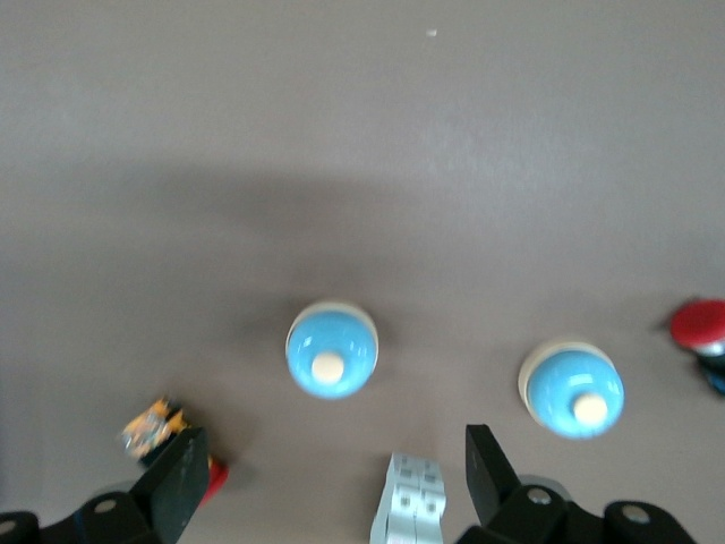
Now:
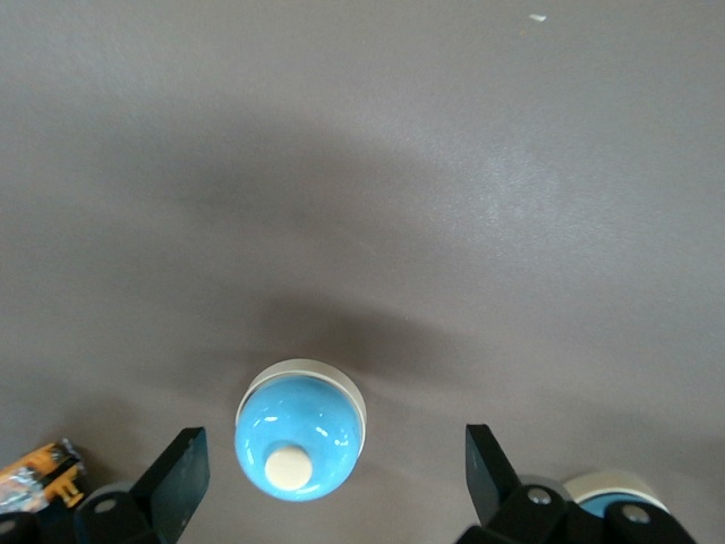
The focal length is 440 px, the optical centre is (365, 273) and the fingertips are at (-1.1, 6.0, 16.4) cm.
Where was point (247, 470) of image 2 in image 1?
[298, 381]
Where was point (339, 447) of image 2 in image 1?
[360, 354]
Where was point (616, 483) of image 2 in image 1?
[564, 341]
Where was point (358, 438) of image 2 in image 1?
[373, 347]
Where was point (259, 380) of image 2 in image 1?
[297, 320]
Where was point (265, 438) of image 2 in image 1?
[307, 354]
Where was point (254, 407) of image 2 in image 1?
[296, 338]
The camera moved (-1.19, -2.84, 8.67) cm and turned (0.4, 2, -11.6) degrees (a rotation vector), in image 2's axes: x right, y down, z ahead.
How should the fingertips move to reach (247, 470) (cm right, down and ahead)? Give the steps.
Same point in image 1: (298, 381)
Lens distortion: small
Without the rotation = (298, 381) rotated by (-0.4, -2, 11.6) degrees = (261, 368)
Shift in y = 368 - 470 = -102 px
Pixels from centre = 368 - 273 = 95 px
Depth = (focal length * move down - pixels from centre * move ahead) / shift = (440 * (-2.84) - 95 * 8.67) / (-102) = (-1249.6 - 823.65) / (-102) = -2073.25 / (-102) = 20.3 cm
Right of the camera = (x - centre x) * depth / focal length = (247 - 365) * 20.3 / 440 = -5.4 cm
Down from the camera = (y - centre y) * depth / focal length = (470 - 273) * 20.3 / 440 = 9.1 cm
Offset = (right, down, depth) - fingertips = (-5.4, 9.1, 20.3) - (-1.1, 6.0, 16.4) = (-4.3, 3.1, 3.9) cm
Between the fingers? no
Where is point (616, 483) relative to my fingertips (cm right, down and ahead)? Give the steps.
Same point in image 1: (564, 341)
Lens distortion: small
Without the rotation = (564, 341) rotated by (-0.4, -2, 11.6) degrees = (528, 380)
Shift in y = 380 - 483 = -103 px
Pixels from centre = 380 - 273 = 107 px
Depth = (focal length * move down - pixels from centre * move ahead) / shift = (440 * (-2.84) - 107 * 8.67) / (-103) = (-1249.6 - 927.69) / (-103) = -2177.29 / (-103) = 21.1 cm
Right of the camera ~ 12.2 cm
Down from the camera ~ 10.2 cm
Offset = (right, down, depth) - fingertips = (12.2, 10.2, 21.1) - (-1.1, 6.0, 16.4) = (13.3, 4.2, 4.7) cm
Between the fingers? no
